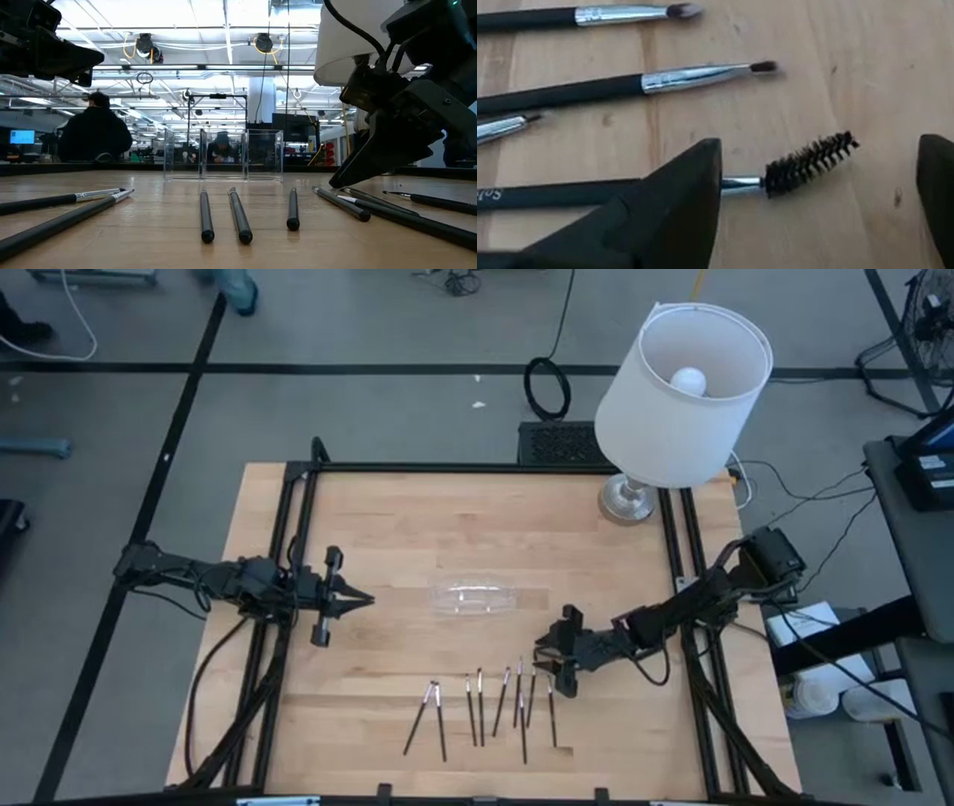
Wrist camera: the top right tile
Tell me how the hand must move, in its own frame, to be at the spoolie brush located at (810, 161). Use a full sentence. The three-part move needed to put the fingertips on the spoolie brush located at (810, 161) is 1 mm left, 3 mm down and 1 mm forward.
